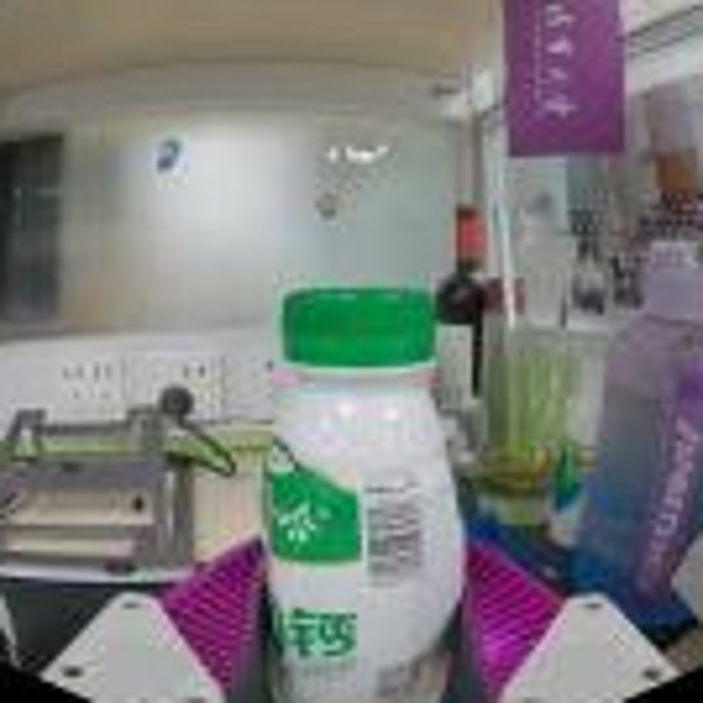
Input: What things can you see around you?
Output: Several bottles, a grey stand, wall sockets, a black plug and cable, and a purple banner.
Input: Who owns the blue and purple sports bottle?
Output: I can't tell from the photo.
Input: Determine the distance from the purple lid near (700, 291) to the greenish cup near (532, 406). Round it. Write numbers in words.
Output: twenty-three centimetres
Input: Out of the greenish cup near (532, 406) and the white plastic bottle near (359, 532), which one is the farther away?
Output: the greenish cup
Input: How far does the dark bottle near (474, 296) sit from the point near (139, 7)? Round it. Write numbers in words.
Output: forty-seven centimetres
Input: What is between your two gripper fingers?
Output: A white bottle with a green cap is between the purple gripper fingers.
